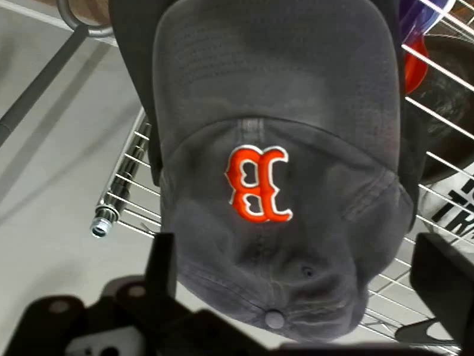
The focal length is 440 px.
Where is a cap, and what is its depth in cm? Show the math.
Location: (287, 202)
Opposite edges: (161, 173), (398, 158)
Size in pixels = √((398 − 161)² + (173 − 158)²) = 237 px
Physical size ≈ 15.5 cm
Depth = focal length × physical size / size in pixels = 440 × 15.5 / 237 = 28.8 cm
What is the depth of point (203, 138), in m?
0.280
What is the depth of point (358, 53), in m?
0.253
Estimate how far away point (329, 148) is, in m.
0.267
